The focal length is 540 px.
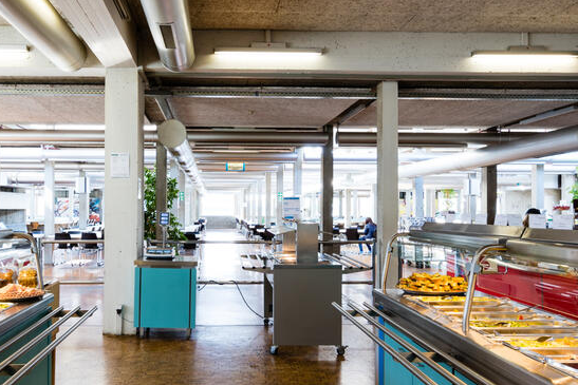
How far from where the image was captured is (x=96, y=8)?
4.50 meters

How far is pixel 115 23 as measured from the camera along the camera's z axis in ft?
16.2

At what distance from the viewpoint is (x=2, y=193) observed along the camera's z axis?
16.8 metres

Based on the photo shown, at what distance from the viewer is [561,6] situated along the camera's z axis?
6036 millimetres

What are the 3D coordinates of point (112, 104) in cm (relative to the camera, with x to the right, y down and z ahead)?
(-217, -106, 634)

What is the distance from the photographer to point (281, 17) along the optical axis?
6149mm

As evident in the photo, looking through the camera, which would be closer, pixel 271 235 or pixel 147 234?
pixel 147 234

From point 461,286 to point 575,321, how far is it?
1.03m

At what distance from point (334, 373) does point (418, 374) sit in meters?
2.74

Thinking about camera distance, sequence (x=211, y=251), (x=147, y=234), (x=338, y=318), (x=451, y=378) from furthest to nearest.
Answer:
(x=211, y=251)
(x=147, y=234)
(x=338, y=318)
(x=451, y=378)

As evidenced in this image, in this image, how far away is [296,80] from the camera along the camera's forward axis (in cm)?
769

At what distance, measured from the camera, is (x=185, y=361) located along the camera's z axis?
530 cm

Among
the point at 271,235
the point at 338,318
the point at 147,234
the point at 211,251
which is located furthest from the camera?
the point at 211,251

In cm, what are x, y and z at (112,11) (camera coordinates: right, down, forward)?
(-161, -163, 472)

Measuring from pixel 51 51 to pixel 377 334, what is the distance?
4.12 m

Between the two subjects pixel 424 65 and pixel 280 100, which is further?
pixel 280 100

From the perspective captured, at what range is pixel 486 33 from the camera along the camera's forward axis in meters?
6.89

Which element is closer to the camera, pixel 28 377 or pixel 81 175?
pixel 28 377

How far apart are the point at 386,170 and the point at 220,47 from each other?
2.62 m

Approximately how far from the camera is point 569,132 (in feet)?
36.9

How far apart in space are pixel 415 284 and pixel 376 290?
0.32 metres

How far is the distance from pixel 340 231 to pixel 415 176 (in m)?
4.61

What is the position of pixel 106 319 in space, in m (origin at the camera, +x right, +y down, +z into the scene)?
(-2.24, 1.54, 6.26)
